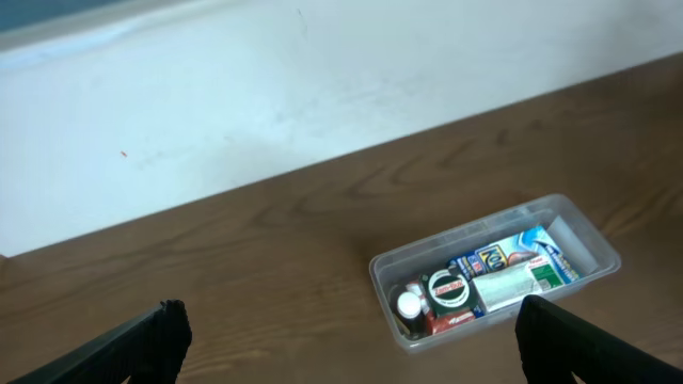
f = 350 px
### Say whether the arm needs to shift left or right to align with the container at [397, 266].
Right.

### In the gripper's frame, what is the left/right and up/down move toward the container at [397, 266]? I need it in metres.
Right: 0.079 m and down: 0.257 m.

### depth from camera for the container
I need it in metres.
0.521 m.

